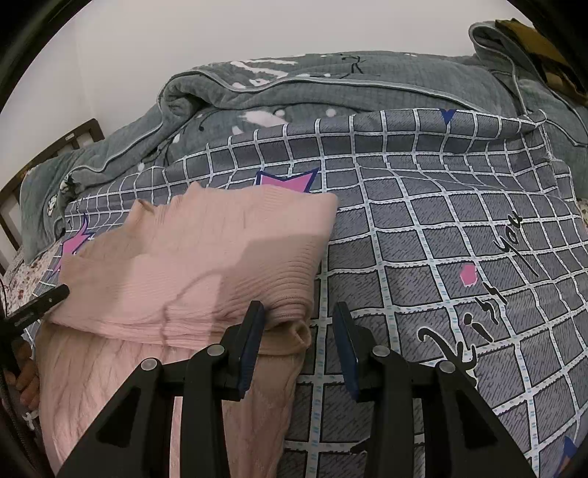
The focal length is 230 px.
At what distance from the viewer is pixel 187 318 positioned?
13.3 cm

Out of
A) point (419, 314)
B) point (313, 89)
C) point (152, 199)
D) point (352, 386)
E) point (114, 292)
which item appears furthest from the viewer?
point (152, 199)

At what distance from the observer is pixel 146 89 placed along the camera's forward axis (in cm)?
57.2

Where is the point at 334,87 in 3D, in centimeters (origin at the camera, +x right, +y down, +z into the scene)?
(5.1, -23.3, 26.0)

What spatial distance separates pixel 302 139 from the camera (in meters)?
0.27

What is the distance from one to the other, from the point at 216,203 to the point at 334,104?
212 mm

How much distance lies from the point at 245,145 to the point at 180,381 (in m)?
0.30

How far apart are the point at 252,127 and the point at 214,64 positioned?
0.24 m

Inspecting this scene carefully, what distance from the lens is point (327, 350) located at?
0.12m

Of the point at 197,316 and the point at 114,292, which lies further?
the point at 114,292

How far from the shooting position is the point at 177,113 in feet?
1.05

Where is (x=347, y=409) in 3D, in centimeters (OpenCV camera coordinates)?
(2.4, 7.9, 9.1)

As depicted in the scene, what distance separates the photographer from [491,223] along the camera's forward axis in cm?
15.8

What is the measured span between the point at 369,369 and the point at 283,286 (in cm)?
6.7

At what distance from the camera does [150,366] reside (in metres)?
0.06

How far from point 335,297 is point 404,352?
60 millimetres

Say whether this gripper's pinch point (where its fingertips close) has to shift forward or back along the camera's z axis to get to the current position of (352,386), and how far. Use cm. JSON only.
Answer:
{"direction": "back", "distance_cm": 6.2}

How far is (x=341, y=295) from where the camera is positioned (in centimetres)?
14.6

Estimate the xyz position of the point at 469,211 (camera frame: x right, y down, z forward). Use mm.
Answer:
(164, -38, 170)

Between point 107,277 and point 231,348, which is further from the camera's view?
point 107,277

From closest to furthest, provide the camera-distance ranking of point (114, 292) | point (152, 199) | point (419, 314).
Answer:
1. point (419, 314)
2. point (114, 292)
3. point (152, 199)

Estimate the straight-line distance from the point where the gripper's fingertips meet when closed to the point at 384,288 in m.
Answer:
0.06

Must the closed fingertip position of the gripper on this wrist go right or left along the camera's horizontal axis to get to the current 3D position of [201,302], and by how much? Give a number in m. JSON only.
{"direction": "left", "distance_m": 0.064}

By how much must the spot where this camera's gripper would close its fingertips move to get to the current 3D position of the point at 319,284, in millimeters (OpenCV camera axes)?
(14, -13, 31)

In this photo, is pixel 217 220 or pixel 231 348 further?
pixel 217 220

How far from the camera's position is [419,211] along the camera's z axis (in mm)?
185

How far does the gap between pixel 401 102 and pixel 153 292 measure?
0.35 metres
